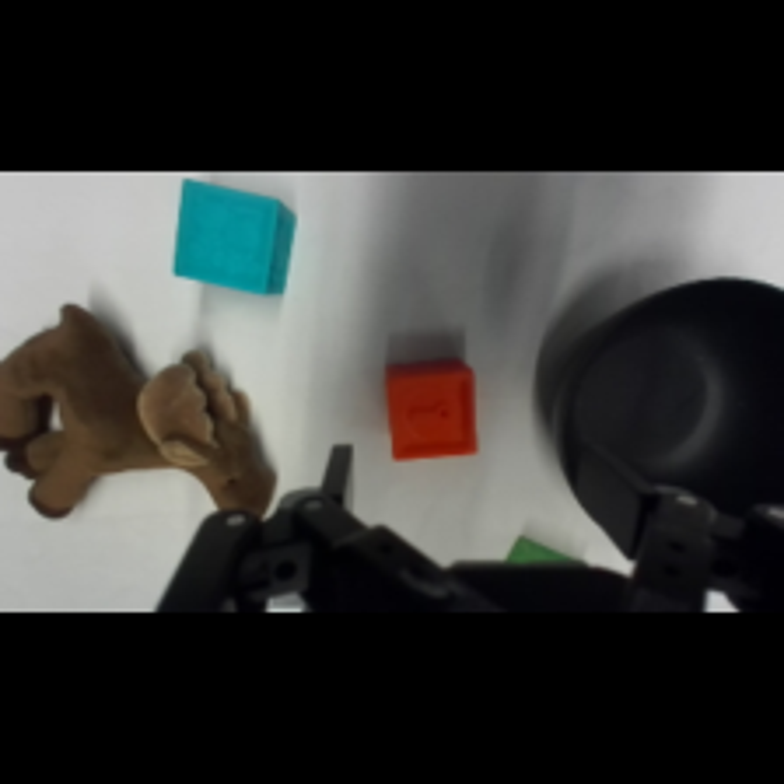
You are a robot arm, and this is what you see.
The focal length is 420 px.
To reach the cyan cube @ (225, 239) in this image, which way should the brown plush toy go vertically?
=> up
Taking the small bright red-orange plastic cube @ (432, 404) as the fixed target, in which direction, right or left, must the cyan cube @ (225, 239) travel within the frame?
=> right
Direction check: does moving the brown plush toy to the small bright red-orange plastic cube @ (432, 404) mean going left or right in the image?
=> right
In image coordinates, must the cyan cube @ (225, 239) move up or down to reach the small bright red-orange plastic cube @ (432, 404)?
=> down
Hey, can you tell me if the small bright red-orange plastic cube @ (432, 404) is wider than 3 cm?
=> Yes
